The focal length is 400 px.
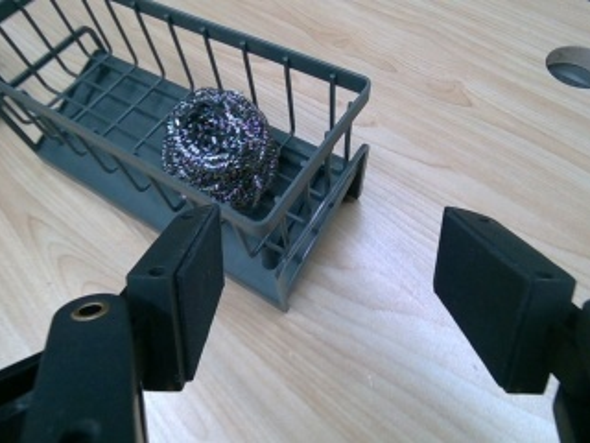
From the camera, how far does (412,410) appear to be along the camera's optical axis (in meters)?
0.210

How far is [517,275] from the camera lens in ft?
0.238

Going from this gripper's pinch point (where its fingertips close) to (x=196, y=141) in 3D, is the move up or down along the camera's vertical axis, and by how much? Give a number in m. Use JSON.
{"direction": "up", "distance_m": 0.044}

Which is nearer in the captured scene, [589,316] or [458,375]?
[589,316]

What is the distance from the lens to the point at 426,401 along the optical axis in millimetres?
211

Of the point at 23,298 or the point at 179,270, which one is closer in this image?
the point at 179,270

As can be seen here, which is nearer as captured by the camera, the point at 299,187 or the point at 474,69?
the point at 299,187

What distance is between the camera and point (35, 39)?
38.8cm

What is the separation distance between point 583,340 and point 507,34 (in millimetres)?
354

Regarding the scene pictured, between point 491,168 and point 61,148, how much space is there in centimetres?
30.9

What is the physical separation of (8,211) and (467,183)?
0.328 meters

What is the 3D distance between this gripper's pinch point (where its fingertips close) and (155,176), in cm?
9.6

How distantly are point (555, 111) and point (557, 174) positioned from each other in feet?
0.188

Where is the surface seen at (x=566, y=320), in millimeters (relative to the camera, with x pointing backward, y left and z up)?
(-71, -49, -18)

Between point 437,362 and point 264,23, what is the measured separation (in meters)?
0.320

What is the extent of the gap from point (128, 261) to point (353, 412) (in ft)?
0.550

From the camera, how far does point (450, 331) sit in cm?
22.8

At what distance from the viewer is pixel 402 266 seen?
0.248 m

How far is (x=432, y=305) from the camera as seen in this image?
0.235 meters

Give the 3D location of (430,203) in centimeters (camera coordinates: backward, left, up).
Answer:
(-26.8, -9.1, 1.2)

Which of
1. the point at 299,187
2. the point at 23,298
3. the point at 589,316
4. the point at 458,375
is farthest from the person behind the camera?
the point at 23,298

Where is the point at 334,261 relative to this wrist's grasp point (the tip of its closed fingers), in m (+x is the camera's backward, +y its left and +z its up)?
(-0.141, -0.015, -0.019)

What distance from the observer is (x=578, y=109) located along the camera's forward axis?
0.964ft

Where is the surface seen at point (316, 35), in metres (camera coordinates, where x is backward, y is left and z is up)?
(-0.356, -0.019, 0.165)

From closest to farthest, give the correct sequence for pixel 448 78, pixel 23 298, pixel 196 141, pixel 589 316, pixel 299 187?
pixel 589 316 < pixel 299 187 < pixel 196 141 < pixel 23 298 < pixel 448 78

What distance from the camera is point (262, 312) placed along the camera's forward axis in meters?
0.241

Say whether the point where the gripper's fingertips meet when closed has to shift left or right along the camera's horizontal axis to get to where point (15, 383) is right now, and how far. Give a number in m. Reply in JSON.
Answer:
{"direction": "left", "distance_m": 0.055}
